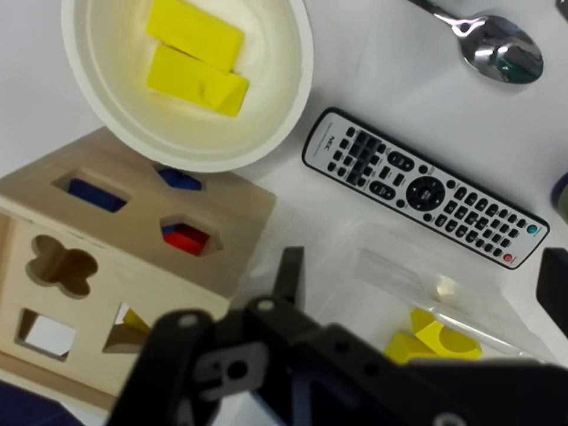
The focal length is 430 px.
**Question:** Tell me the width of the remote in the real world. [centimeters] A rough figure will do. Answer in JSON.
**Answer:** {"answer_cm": 5}

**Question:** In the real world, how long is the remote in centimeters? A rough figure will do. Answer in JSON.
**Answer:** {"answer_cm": 21}

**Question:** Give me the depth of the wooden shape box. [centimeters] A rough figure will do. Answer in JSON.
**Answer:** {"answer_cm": 31}

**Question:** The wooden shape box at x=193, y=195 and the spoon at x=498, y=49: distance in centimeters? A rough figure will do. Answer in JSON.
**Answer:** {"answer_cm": 23}

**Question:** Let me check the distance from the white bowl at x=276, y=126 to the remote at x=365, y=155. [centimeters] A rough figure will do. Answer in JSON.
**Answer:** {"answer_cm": 7}

